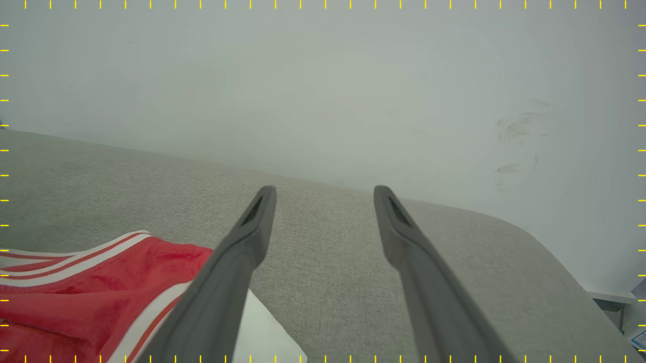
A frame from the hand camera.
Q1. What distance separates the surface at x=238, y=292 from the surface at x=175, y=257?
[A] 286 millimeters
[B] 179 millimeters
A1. B

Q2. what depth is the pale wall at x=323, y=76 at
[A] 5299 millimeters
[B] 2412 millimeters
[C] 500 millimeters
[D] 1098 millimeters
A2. C

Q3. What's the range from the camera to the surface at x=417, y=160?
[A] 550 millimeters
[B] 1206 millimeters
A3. A

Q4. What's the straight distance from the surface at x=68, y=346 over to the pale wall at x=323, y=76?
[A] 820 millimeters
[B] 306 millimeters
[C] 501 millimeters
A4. C

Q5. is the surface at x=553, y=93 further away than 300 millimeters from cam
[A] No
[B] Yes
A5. B

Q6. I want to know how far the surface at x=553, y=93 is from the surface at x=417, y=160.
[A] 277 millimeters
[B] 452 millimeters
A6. A

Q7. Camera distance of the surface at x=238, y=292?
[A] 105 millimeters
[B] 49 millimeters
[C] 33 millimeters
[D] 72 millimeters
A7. D

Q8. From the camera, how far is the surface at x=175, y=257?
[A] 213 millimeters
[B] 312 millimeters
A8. A

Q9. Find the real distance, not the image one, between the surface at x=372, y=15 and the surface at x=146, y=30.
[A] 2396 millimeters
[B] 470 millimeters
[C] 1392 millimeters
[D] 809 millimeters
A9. B

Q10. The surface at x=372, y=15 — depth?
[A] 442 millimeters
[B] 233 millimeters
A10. A

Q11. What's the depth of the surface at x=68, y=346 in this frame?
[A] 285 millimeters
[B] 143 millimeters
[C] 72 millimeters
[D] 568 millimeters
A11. B

